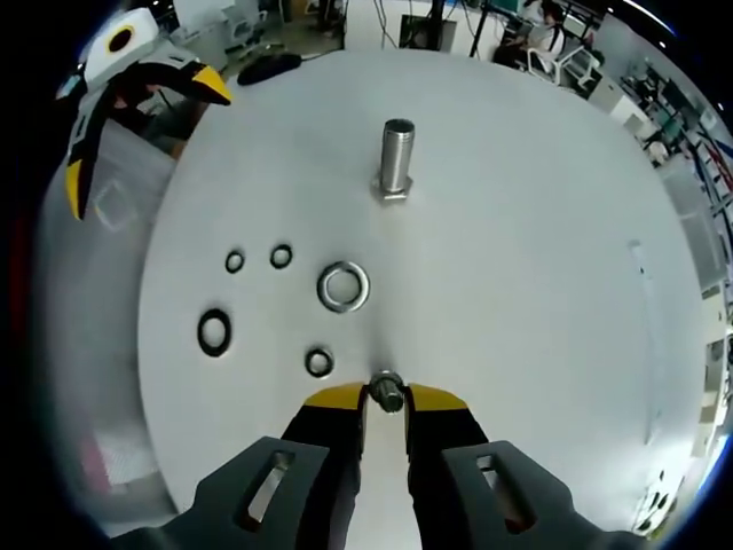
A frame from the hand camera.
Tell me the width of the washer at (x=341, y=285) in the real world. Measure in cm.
Best guess: 3.4 cm.
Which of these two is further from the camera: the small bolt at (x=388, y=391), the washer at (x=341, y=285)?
It would be the washer.
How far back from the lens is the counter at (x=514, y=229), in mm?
About 177 mm.
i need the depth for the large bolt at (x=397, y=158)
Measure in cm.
About 14.1 cm.
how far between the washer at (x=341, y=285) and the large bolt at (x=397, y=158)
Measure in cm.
Approximately 9.1 cm.
